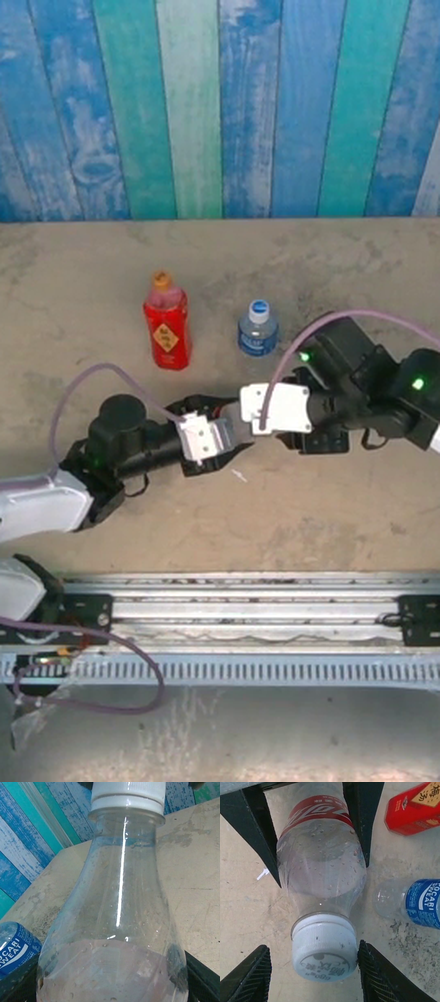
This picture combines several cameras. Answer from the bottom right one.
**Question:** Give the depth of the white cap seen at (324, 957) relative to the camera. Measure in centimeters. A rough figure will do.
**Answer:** Relative to the camera, the white cap seen at (324, 957) sits at a depth of 9 cm.

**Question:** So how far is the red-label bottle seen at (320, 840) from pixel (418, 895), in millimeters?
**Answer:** Between the red-label bottle seen at (320, 840) and pixel (418, 895), the distance is 193 mm.

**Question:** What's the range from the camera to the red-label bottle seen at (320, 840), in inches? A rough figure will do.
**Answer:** The red-label bottle seen at (320, 840) is at a depth of 5 in.

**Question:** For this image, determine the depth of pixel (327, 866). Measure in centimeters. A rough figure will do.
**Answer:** Measured from the camera, pixel (327, 866) is 12 cm away.

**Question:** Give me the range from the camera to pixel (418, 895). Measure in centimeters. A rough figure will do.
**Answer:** Pixel (418, 895) lies at roughly 28 cm from the camera.

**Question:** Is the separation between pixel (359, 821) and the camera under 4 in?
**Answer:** no

